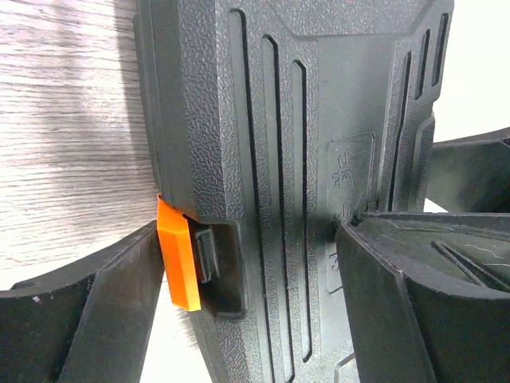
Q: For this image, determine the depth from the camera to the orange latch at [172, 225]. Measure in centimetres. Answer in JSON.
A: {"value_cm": 11.0}
